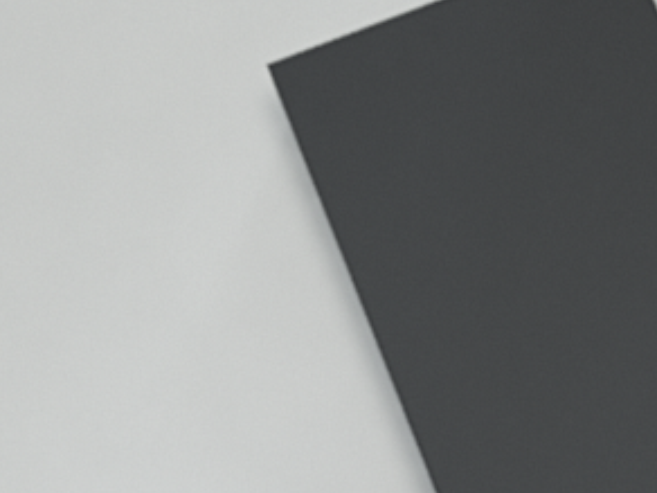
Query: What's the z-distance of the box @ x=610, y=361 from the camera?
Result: 0.503 metres
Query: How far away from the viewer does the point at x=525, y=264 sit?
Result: 0.513 metres
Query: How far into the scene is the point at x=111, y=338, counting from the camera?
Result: 0.582 metres
